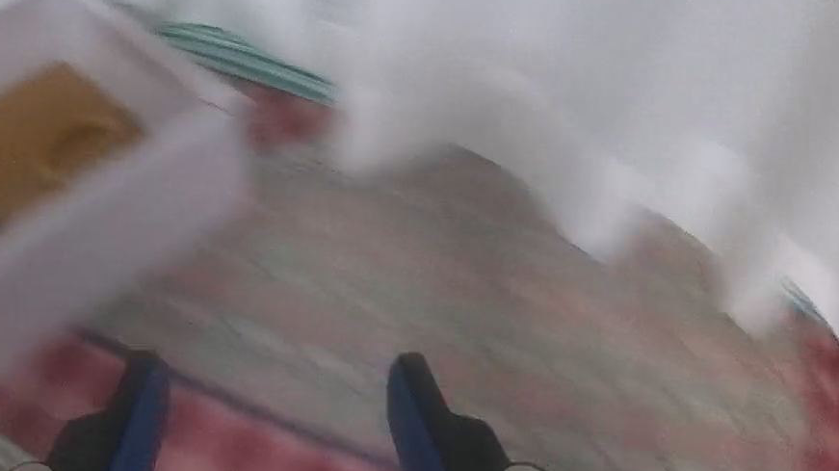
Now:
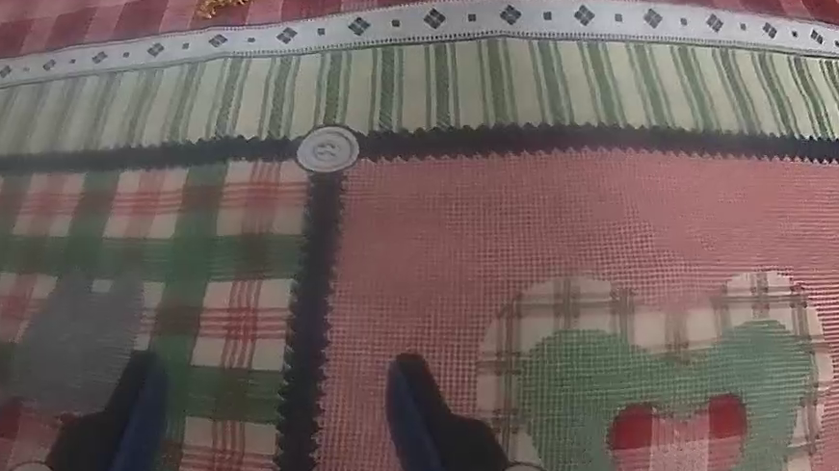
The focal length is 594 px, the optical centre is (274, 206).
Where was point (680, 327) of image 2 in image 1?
out of view
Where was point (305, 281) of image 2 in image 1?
out of view
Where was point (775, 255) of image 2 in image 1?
out of view
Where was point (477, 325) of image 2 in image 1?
out of view
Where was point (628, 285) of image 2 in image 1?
out of view
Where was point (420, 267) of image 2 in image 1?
out of view
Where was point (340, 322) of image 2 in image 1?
out of view
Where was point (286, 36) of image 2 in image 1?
out of view
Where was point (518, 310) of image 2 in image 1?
out of view
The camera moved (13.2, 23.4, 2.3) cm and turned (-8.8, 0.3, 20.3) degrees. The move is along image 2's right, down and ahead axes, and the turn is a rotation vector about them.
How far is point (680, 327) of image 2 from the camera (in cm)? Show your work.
Match in image 1: out of view, so can't triangulate
Depth by eye ≈ 15.3 cm
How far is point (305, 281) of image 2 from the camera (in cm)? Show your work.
Match in image 1: out of view, so can't triangulate
Depth by eye ≈ 19.6 cm
